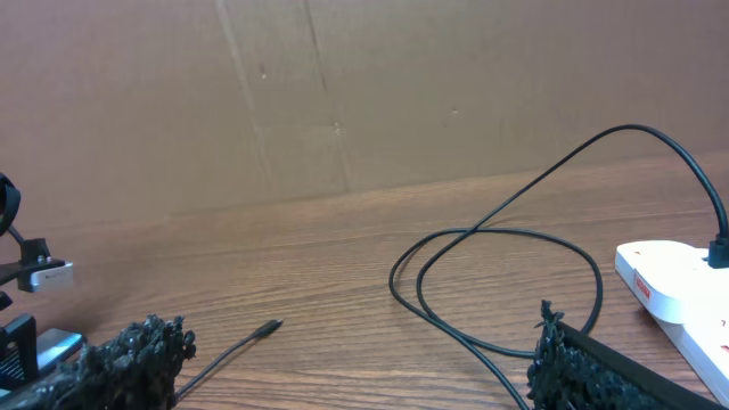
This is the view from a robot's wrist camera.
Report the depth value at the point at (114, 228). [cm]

75.5 cm

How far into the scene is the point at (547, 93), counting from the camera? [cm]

53.9 cm

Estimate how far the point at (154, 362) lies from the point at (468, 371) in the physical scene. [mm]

263 mm

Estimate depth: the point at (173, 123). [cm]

66.7 cm

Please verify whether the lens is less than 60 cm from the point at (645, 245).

yep

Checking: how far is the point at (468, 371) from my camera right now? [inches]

11.4 in

